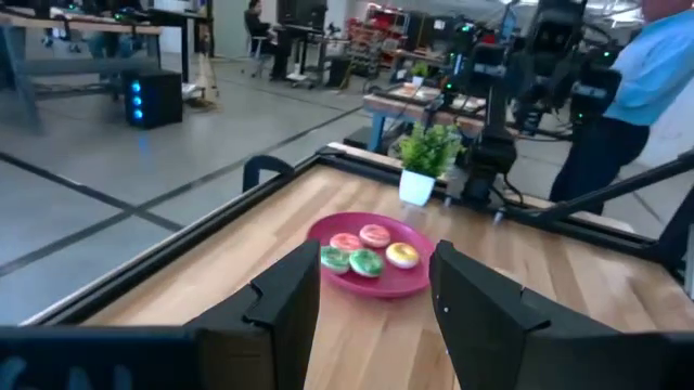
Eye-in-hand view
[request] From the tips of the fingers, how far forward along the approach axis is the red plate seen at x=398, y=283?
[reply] For the fingertips to be even with the red plate seen at x=398, y=283, the arm must advance 31.8 cm.
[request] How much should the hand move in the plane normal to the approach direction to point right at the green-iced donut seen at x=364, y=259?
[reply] To line the gripper up with the green-iced donut seen at x=364, y=259 in its own frame, it should move 0.9 cm right and 18.8 cm down.
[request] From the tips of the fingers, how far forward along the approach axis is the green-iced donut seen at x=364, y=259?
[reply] For the fingertips to be even with the green-iced donut seen at x=364, y=259, the arm must advance 32.9 cm.
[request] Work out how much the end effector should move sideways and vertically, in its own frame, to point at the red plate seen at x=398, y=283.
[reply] To line the gripper up with the red plate seen at x=398, y=283 in its own frame, it should move 5.5 cm right and 21.9 cm down.
